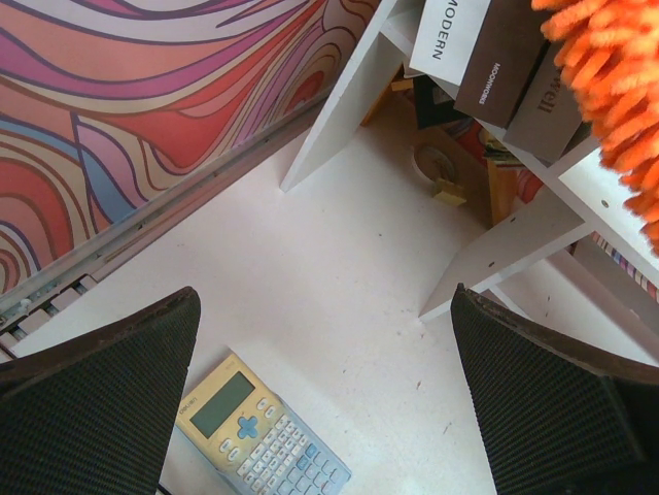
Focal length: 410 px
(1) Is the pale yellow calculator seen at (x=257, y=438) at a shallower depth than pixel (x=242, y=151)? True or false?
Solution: true
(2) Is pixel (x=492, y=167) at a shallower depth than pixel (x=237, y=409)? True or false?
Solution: false
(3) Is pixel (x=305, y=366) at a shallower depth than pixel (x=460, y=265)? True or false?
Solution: true
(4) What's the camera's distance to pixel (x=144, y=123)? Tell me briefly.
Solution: 14.8 inches.
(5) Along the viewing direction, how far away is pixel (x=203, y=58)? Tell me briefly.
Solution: I'd say 14.9 inches.
